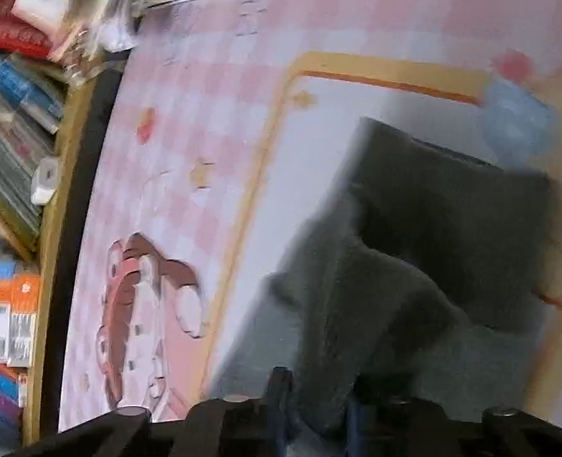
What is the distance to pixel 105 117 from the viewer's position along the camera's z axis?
1.907ft

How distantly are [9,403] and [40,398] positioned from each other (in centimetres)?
5.9

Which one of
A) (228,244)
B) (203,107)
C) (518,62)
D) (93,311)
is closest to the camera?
(518,62)

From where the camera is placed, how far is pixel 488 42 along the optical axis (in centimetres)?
18.1

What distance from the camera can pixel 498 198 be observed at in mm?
160

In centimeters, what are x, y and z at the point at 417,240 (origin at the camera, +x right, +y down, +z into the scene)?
(5.1, 0.4, 17.3)

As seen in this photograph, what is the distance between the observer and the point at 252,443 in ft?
0.268

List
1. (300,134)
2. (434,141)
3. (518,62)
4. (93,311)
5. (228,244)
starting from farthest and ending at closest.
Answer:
(93,311) > (228,244) > (300,134) > (434,141) > (518,62)

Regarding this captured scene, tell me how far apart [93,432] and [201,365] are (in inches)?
9.89

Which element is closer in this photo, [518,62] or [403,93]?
[518,62]

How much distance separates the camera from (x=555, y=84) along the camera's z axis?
15.7cm

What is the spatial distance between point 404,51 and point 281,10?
12.0 cm

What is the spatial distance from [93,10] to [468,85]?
0.341 m

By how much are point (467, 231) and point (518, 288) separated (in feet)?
0.091

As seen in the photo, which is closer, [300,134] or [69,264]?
[300,134]

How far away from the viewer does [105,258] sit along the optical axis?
1.621 ft

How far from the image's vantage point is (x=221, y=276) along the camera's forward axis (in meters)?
0.312

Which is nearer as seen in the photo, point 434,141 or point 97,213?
point 434,141

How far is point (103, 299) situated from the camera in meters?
0.490

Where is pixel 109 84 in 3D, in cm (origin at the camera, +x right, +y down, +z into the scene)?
(-22.0, -18.5, 56.8)

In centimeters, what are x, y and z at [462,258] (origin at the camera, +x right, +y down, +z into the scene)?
(6.5, 1.0, 16.4)

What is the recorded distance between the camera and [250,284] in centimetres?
28.6

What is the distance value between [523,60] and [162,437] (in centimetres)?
18.3
